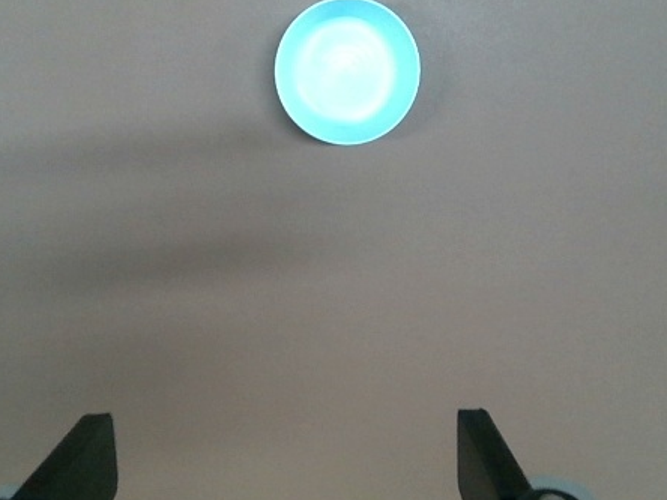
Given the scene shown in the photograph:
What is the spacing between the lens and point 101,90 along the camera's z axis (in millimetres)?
503

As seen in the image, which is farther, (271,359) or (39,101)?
(271,359)

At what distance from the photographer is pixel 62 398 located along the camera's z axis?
59.0 centimetres

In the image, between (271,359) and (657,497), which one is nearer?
(271,359)

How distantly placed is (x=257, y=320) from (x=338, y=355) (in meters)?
0.088

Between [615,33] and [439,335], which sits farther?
[439,335]

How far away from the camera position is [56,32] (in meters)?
0.486

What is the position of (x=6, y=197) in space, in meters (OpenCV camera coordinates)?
(-0.302, -0.049, 0.527)

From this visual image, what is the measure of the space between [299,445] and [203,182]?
29.1cm

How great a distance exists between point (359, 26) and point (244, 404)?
38.5 cm

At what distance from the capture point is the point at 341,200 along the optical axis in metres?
0.543

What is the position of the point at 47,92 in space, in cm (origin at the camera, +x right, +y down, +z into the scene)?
(-25.4, -14.0, 50.1)

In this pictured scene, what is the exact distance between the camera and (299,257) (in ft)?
1.830

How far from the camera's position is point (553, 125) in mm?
532

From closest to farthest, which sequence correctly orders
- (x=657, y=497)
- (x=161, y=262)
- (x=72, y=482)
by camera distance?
(x=72, y=482), (x=161, y=262), (x=657, y=497)

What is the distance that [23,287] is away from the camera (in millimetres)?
554

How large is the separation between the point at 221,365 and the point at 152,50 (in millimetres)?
308

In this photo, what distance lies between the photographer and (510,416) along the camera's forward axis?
0.620m

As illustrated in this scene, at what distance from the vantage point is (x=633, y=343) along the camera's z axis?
0.602m

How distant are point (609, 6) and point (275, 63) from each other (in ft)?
0.986

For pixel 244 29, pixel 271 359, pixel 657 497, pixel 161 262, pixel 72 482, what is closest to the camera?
pixel 72 482

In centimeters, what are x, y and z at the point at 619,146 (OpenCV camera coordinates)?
(26.8, -9.8, 54.0)

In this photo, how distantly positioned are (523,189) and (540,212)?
28mm
